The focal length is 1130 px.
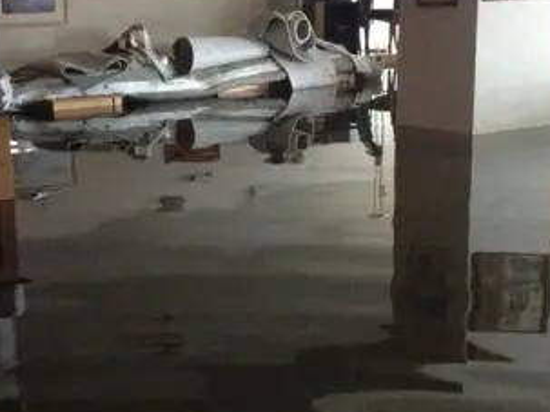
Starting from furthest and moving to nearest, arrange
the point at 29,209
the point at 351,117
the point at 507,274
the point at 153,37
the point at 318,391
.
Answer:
1. the point at 153,37
2. the point at 351,117
3. the point at 29,209
4. the point at 507,274
5. the point at 318,391

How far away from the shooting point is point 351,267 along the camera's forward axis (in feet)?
14.8

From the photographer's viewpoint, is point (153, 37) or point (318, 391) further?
point (153, 37)

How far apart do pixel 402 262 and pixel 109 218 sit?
152cm

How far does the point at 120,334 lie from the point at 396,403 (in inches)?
40.1

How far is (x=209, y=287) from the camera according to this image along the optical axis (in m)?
4.24

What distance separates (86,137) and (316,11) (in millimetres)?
5448

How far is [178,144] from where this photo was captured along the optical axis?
7529 millimetres

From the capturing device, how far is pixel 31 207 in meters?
5.60

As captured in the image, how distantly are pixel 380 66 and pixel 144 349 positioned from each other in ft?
26.1

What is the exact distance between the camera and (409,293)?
164 inches

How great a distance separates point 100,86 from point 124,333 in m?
5.92

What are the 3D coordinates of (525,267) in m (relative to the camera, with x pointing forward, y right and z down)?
(4.50, 0.98, 0.24)

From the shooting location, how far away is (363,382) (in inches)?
130

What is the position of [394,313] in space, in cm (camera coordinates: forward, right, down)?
(394, 41, 37)

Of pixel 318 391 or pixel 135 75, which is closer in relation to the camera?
pixel 318 391

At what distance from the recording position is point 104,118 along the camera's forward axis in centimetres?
890

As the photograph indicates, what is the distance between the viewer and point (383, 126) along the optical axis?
8232mm

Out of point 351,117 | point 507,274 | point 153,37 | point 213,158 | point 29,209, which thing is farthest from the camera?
point 153,37

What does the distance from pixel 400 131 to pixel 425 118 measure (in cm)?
26

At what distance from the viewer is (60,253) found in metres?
4.73

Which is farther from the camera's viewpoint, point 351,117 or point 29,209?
point 351,117

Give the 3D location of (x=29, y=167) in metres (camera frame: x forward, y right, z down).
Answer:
(6.75, -1.49, -0.23)
